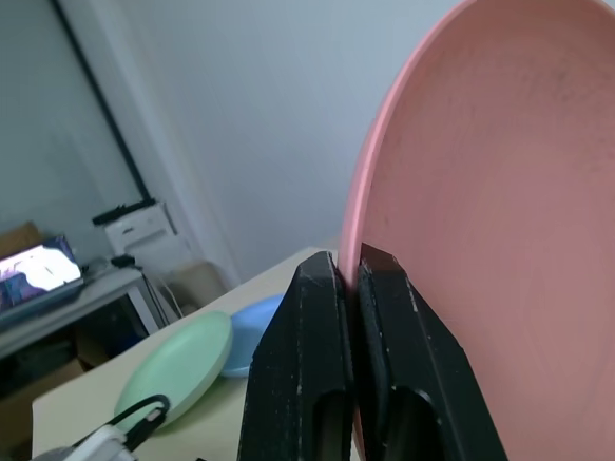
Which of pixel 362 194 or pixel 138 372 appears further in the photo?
pixel 138 372

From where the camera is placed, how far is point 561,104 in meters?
0.155

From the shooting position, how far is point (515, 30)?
12.9cm

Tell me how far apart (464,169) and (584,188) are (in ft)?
0.223

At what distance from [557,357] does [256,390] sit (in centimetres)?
12.7

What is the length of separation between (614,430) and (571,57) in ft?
0.433

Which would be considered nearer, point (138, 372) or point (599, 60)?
point (599, 60)

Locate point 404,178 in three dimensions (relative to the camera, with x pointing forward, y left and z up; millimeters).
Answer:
(112, -26, 14)

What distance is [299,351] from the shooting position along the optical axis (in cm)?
6.3

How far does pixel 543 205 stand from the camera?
5.94 inches

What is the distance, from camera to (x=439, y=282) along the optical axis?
119mm

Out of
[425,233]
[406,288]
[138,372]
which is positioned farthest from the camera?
[138,372]

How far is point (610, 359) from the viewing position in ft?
0.504

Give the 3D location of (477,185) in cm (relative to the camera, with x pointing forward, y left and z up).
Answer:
(13.4, -5.4, 1.4)

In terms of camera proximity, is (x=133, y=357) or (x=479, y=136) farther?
(x=133, y=357)

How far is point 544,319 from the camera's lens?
0.143 m

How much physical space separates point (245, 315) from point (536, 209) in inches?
23.16

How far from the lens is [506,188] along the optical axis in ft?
0.465

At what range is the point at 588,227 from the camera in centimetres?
16.2

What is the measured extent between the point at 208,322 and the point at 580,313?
55.1 cm

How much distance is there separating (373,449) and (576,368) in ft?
0.386

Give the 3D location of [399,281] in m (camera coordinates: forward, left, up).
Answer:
(0.073, -0.016, -0.009)

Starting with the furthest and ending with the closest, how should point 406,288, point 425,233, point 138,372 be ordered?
point 138,372
point 425,233
point 406,288
